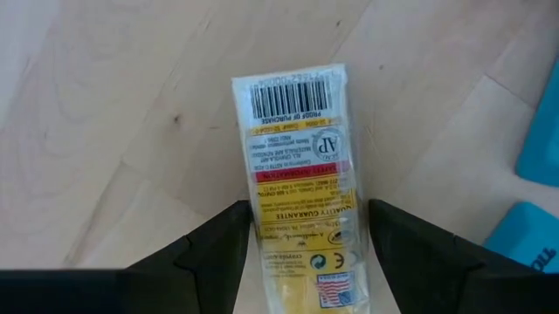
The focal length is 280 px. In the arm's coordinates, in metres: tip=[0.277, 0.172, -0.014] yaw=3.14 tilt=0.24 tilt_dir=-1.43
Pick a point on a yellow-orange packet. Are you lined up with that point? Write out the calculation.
Yellow-orange packet: at (297, 149)
Spot straight below the gripper: (307, 208)
Offset right in the image ≈ -0.004 m
Offset up in the image ≈ 0.024 m
Image right, in the arm's axes = (cos(yaw), sin(yaw)) = (cos(3.14), sin(3.14)) = (-1.000, 0.002)
Image up, in the arm's axes = (-sin(yaw), cos(yaw)) = (-0.002, -1.000)
Move = offset right × image right + offset up × image up = -0.004 × (-1.000, 0.002) + 0.024 × (-0.002, -1.000) = (0.004, -0.024) m
New position = tip + move = (0.277, 0.172) + (0.004, -0.024) = (0.281, 0.148) m
Distance to move = √(0.004² + (-0.024)²) = 0.024 m
Lined up (within 0.02 m)? 0.024 ≥ 0.02, so no
